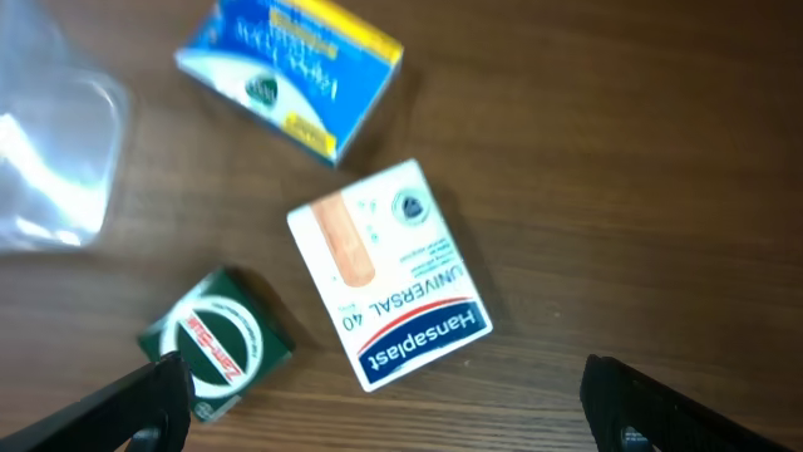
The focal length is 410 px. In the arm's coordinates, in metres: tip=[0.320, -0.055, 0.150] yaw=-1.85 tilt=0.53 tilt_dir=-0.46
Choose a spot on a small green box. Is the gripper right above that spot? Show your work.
Small green box: pixel (216, 345)
Spot straight below the gripper: (373, 309)
Offset right in the picture ≈ -0.088 m
Offset up in the picture ≈ -0.022 m
Picture right, in the arm's axes = (cos(yaw), sin(yaw)) = (cos(-1.85), sin(-1.85)) = (-0.276, -0.961)
Picture up, in the arm's axes = (-sin(yaw), cos(yaw)) = (0.961, -0.276)
Move = offset right * picture right + offset up * picture up = -0.088 * (-0.276, -0.961) + (-0.022) * (0.961, -0.276) = (0.003, 0.091) m
New position = tip + move = (0.320, -0.055) + (0.003, 0.091) = (0.323, 0.036) m
Distance to move = sqrt(0.003^2 + 0.091^2) = 0.091 m
Lined up (within 0.02 m)? 0.091 >= 0.02, so no
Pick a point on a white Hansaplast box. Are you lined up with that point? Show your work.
White Hansaplast box: pixel (390, 276)
Spot straight below the gripper: (373, 309)
Offset right in the picture ≈ 0.008 m
Offset up in the picture ≈ 0.018 m
Picture right, in the arm's axes = (cos(yaw), sin(yaw)) = (cos(-1.85), sin(-1.85)) = (-0.276, -0.961)
Picture up, in the arm's axes = (-sin(yaw), cos(yaw)) = (0.961, -0.276)
Move = offset right * picture right + offset up * picture up = 0.008 * (-0.276, -0.961) + 0.018 * (0.961, -0.276) = (0.015, -0.013) m
New position = tip + move = (0.320, -0.055) + (0.015, -0.013) = (0.335, -0.068) m
Distance to move = sqrt(0.015^2 + (-0.013)^2) = 0.01985 m
Lined up (within 0.02 m)? 0.01985 < 0.02, so yes
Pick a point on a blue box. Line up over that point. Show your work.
Blue box: pixel (291, 65)
Spot straight below the gripper: (373, 309)
Offset right in the picture ≈ -0.052 m
Offset up in the picture ≈ 0.143 m
Picture right, in the arm's axes = (cos(yaw), sin(yaw)) = (cos(-1.85), sin(-1.85)) = (-0.276, -0.961)
Picture up, in the arm's axes = (-sin(yaw), cos(yaw)) = (0.961, -0.276)
Move = offset right * picture right + offset up * picture up = -0.052 * (-0.276, -0.961) + 0.143 * (0.961, -0.276) = (0.152, 0.011) m
New position = tip + move = (0.320, -0.055) + (0.152, 0.011) = (0.472, -0.044) m
Distance to move = sqrt(0.152^2 + 0.011^2) = 0.152 m
Lined up before the move (within 0.02 m)? 0.152 >= 0.02, so no
